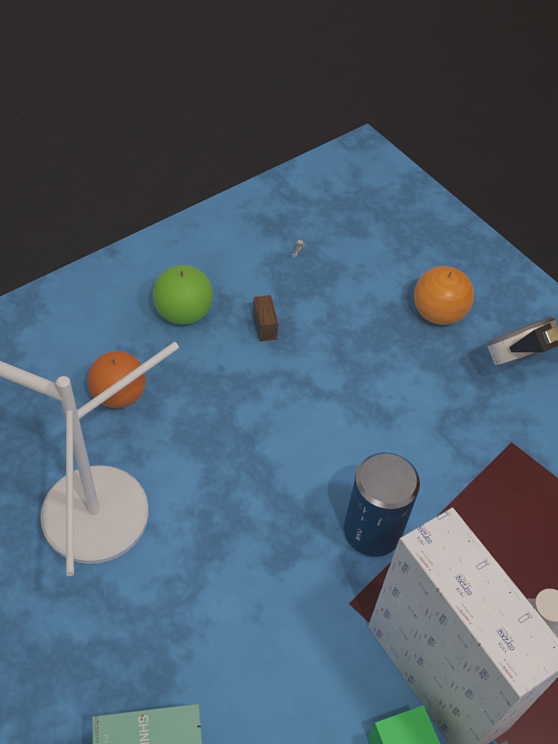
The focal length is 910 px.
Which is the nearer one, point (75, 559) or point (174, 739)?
point (174, 739)

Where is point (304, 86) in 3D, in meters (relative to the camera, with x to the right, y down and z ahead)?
(0.075, -0.829, 2.637)

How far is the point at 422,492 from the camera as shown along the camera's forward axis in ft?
3.48

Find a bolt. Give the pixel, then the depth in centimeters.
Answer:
(298, 248), 126.8 centimeters

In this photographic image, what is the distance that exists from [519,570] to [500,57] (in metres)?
2.16

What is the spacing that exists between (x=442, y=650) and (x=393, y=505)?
0.514 ft

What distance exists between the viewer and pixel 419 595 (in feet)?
2.64

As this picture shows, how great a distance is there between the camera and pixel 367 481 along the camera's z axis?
926mm

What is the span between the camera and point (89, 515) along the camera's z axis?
100.6cm

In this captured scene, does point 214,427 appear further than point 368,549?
Yes

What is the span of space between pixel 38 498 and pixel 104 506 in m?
0.08

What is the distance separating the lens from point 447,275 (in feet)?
3.83

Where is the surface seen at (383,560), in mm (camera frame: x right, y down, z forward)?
(116, 209, 1008)

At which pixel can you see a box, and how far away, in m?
(462,632), 0.758 m

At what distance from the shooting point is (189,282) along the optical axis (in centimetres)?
114.1

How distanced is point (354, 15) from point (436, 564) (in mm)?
2449

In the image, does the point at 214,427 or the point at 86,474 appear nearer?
the point at 86,474

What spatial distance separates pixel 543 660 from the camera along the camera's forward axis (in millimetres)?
732

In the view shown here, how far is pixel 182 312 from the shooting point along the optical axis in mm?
1143
